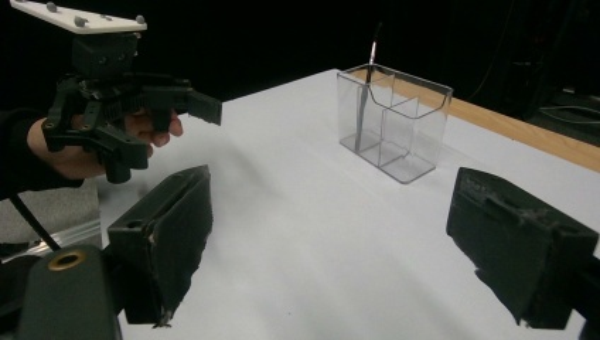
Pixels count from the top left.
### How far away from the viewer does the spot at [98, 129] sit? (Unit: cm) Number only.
22.2

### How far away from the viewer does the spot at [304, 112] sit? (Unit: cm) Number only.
52.8

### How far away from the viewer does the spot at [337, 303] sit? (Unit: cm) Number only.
24.9

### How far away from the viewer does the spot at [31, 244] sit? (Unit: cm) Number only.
118.2

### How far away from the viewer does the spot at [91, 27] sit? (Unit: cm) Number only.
24.8

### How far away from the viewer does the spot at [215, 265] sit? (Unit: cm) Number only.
28.9

